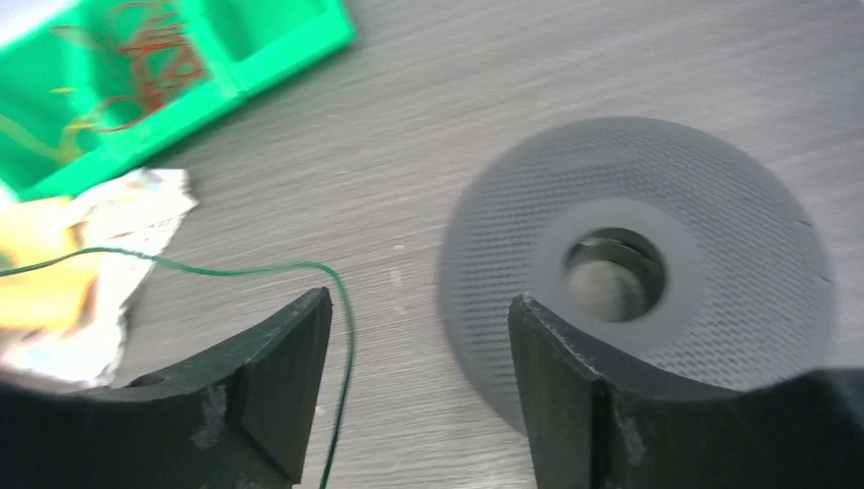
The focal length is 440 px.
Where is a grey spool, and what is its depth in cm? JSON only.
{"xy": [610, 182], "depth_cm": 25.8}
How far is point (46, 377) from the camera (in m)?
0.396
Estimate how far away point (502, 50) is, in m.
0.389
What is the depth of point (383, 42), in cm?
42.7
